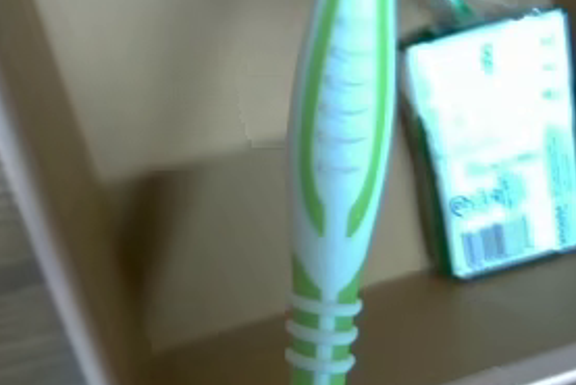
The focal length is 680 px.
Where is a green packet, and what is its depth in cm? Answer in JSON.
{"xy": [485, 71], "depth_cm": 23.2}
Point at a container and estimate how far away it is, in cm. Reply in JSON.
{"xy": [125, 9], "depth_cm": 22.9}
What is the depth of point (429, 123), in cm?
23.5
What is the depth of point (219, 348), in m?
0.259
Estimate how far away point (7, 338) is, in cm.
25.7
